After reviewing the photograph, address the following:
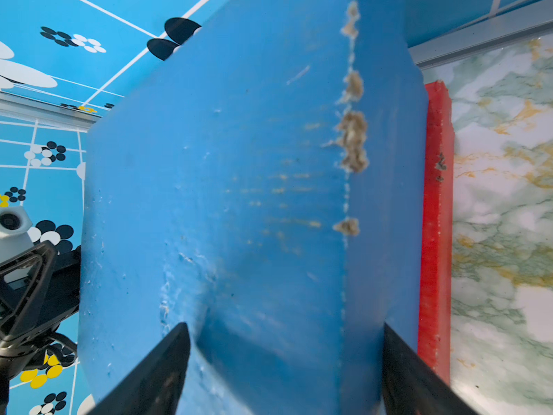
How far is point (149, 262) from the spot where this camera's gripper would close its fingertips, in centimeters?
7.9

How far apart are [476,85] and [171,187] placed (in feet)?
0.94

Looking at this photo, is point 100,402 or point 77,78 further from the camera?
point 77,78

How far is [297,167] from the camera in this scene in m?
0.06

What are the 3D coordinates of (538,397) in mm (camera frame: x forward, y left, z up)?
(194, -214, -146)

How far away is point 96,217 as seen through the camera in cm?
20.0

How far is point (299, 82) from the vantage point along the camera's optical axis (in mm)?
62

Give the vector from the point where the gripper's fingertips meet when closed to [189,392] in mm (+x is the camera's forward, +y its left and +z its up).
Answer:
(0, 36, -22)

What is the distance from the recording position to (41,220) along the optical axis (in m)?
0.55

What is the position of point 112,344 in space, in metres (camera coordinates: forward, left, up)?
(0.173, 0.122, -0.095)

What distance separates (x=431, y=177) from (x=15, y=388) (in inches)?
35.34

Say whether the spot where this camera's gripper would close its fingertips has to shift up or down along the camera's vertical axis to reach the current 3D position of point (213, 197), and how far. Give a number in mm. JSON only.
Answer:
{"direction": "up", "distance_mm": 52}

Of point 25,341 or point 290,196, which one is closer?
point 290,196

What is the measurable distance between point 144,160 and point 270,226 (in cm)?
10.6

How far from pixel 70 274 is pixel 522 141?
0.47 metres

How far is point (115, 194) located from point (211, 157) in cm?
12.7

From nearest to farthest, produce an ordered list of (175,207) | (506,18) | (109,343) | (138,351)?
(175,207) < (138,351) < (109,343) < (506,18)

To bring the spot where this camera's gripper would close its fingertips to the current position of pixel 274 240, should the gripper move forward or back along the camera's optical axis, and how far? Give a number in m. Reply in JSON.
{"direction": "back", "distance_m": 0.030}

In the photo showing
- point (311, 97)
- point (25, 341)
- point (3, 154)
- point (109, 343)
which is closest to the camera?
point (311, 97)

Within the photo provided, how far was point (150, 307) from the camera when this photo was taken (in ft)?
0.41

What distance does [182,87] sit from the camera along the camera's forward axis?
0.346 feet

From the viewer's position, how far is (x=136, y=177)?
143 millimetres

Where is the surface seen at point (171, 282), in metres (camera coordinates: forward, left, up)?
(0.107, 0.048, -0.032)

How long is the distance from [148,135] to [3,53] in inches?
17.29

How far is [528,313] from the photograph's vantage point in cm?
19.8

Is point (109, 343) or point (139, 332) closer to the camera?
point (139, 332)

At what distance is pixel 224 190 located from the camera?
0.08 m
